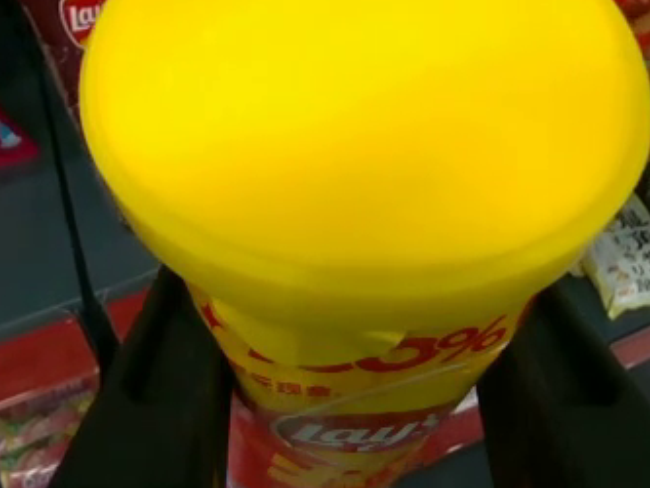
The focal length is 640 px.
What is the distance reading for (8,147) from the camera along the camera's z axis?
46.2 cm

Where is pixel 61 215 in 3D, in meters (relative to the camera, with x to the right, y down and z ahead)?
(-0.181, -0.020, 0.427)

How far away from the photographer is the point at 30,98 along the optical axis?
1.731 ft

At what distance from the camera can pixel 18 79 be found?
1.794 ft

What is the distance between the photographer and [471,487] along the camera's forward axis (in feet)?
3.608

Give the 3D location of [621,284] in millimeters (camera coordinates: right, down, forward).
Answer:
(382, 51, 832)

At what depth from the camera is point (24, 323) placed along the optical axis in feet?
1.192

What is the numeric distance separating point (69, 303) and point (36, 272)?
4.1 centimetres

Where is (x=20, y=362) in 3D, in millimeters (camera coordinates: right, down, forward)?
(-177, 68, 361)

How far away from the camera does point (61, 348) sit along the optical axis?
1.202 feet

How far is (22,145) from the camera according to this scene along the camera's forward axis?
467mm

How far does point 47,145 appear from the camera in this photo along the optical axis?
0.481 meters

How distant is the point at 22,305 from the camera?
0.373 meters
